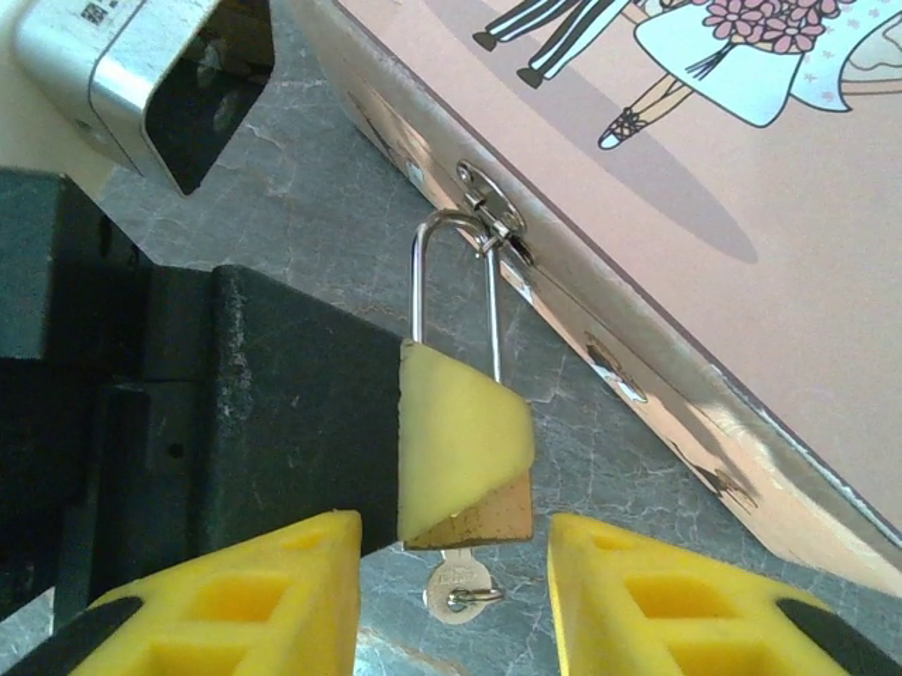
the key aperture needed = 1.5 cm
